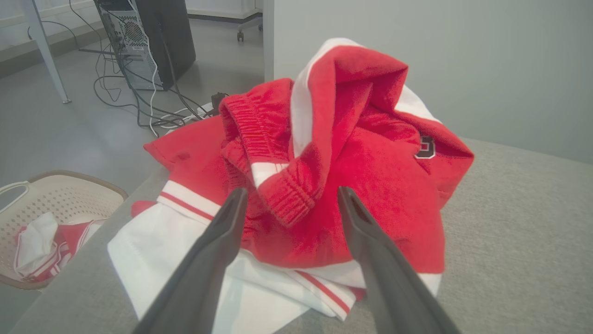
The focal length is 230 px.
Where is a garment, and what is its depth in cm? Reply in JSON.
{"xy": [352, 153], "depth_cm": 13.9}
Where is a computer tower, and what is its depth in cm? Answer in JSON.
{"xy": [141, 38], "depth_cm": 96.9}
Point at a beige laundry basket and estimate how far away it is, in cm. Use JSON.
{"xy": [65, 185], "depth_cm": 52.4}
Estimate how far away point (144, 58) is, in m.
1.029
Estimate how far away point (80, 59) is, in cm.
151.0
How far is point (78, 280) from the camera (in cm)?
16.8
